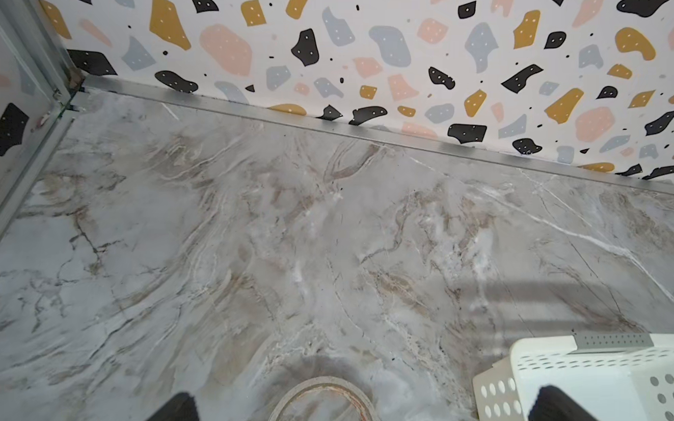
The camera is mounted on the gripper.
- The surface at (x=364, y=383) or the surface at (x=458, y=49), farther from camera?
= surface at (x=458, y=49)
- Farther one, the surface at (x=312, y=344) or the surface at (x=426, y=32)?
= surface at (x=426, y=32)
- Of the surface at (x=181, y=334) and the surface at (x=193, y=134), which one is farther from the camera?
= surface at (x=193, y=134)
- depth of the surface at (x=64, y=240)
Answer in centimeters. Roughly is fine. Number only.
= 34
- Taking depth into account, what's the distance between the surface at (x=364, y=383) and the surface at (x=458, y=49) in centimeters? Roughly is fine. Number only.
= 35
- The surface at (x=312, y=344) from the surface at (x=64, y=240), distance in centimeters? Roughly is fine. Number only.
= 24
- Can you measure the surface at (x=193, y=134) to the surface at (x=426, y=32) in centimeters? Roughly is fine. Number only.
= 29
